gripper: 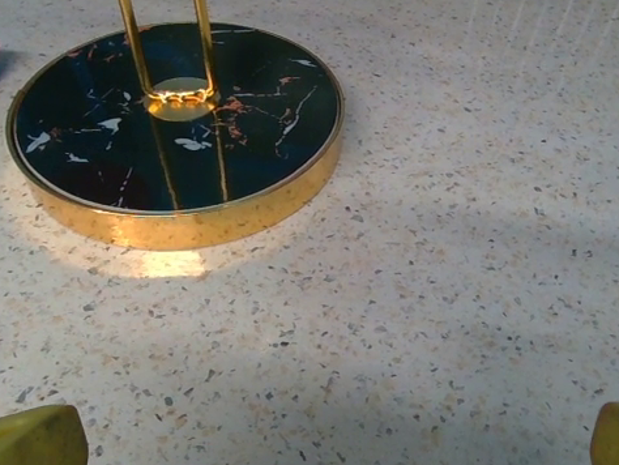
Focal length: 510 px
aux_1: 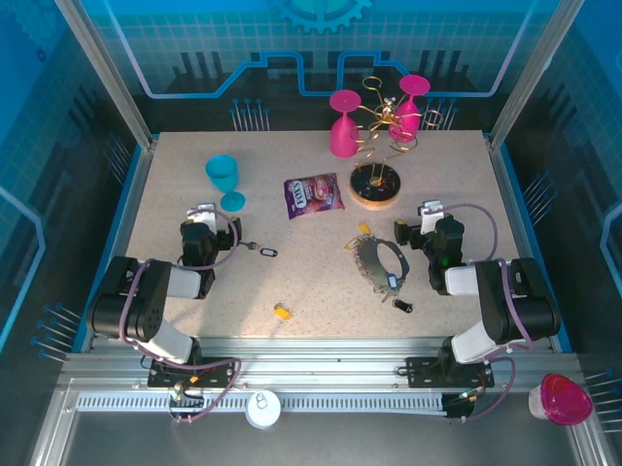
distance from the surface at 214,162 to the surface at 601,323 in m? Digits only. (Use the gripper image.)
0.168
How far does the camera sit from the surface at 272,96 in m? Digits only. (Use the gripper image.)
0.250
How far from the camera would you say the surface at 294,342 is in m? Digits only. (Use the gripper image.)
0.184
